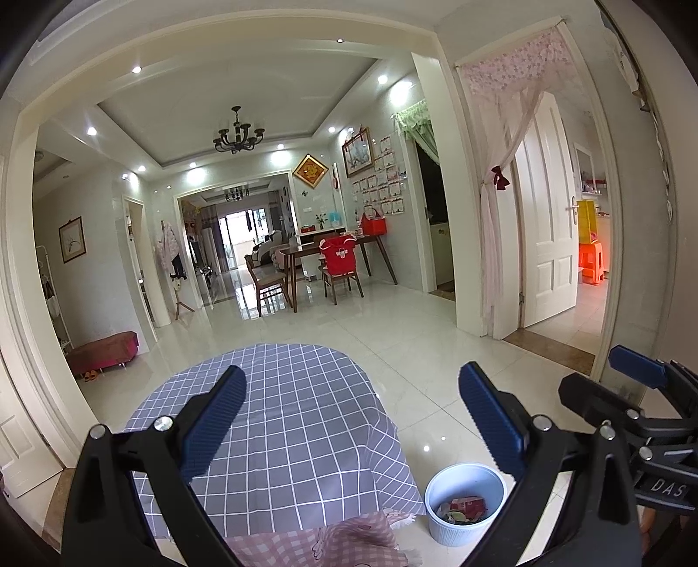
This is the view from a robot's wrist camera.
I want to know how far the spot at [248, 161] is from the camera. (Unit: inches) I'd say 164.8 in.
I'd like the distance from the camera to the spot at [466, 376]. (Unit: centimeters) Depth: 10.4 cm.
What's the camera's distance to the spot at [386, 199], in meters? About 3.350 m from the camera.
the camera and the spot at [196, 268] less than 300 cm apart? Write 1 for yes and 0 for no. 0
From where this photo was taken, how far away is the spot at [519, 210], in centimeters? Approximately 159.1 cm.
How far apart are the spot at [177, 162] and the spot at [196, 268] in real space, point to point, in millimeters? Around 2038 mm, point to point.
